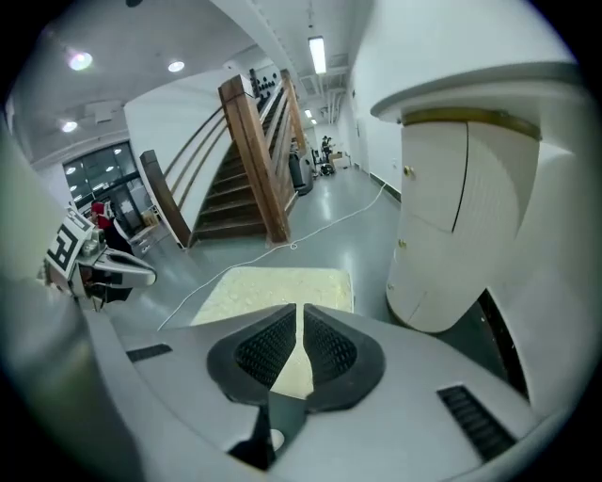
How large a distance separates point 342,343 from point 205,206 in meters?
1.96

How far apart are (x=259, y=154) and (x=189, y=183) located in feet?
4.07

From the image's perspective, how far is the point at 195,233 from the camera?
54.85 inches

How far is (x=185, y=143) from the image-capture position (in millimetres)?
1269

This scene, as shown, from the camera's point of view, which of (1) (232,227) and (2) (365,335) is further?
(1) (232,227)

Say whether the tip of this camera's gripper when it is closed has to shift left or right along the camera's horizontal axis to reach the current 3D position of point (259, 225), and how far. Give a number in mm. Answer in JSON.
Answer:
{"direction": "left", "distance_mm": 343}

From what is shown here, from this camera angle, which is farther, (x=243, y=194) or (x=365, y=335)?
(x=243, y=194)

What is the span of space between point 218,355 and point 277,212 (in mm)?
987

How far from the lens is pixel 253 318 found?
3.18 inches

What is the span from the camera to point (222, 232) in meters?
1.29

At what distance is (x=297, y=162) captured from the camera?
5.690ft

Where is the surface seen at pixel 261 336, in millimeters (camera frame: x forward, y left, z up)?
(70, 23, -55)

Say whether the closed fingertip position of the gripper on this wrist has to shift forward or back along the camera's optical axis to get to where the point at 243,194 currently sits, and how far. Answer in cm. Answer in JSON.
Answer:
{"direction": "forward", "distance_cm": 129.1}

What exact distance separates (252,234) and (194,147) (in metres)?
1.50

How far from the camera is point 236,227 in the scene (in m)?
1.22

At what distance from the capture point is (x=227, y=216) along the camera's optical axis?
1.39 metres

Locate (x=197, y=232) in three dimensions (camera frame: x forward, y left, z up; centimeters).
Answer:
(137.6, 114.9, 7.3)

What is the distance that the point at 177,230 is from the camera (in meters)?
1.28

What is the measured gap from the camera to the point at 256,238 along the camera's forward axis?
1.23 metres

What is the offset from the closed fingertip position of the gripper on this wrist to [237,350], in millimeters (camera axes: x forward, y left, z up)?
(-53, 23, 1)

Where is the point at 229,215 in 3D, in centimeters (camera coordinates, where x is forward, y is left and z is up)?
(137.6, 74.4, 25.4)

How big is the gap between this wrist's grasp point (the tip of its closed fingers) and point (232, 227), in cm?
128.8

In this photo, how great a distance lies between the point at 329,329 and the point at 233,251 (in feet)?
3.98

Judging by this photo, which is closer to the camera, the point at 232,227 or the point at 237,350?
the point at 237,350

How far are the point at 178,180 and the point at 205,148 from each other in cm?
66.2
